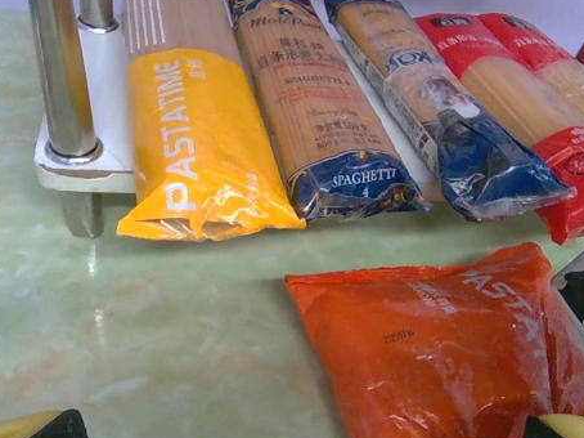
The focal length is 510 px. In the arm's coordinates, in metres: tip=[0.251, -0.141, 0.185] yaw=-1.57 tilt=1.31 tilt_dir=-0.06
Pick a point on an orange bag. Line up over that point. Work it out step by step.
Orange bag: at (441, 358)
Spot straight below the gripper: below the image
Offset right in the image ~ 0.102 m
Offset up in the image ~ 0.107 m
Image right, in the arm's axes = (cos(yaw), sin(yaw)) = (cos(-1.57), sin(-1.57)) = (0.001, -1.000)
Image up, in the arm's axes = (-sin(yaw), cos(yaw)) = (1.000, 0.001)
Move = offset right * image right + offset up * image up = 0.102 * (0.001, -1.000) + 0.107 * (1.000, 0.001) = (0.107, -0.102) m
Target = tip + move = (0.251, -0.141) + (0.107, -0.102) = (0.358, -0.243) m
Length of the move = sqrt(0.107**2 + (-0.102)**2) = 0.148 m
Lined up already (within 0.02 m)? 0.148 >= 0.02, so no
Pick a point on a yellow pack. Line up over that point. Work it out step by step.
Yellow pack: at (210, 184)
Spot straight below the gripper: below the image
Offset right in the image ~ -0.033 m
Offset up in the image ~ 0.151 m
Image right, in the arm's axes = (cos(yaw), sin(yaw)) = (cos(-1.57), sin(-1.57)) = (0.001, -1.000)
Image up, in the arm's axes = (-sin(yaw), cos(yaw)) = (1.000, 0.001)
Move = offset right * image right + offset up * image up = -0.033 * (0.001, -1.000) + 0.151 * (1.000, 0.001) = (0.151, 0.033) m
Target = tip + move = (0.251, -0.141) + (0.151, 0.033) = (0.402, -0.108) m
Length of the move = sqrt(0.151**2 + 0.033**2) = 0.155 m
Lined up already (within 0.02 m)? 0.155 >= 0.02, so no
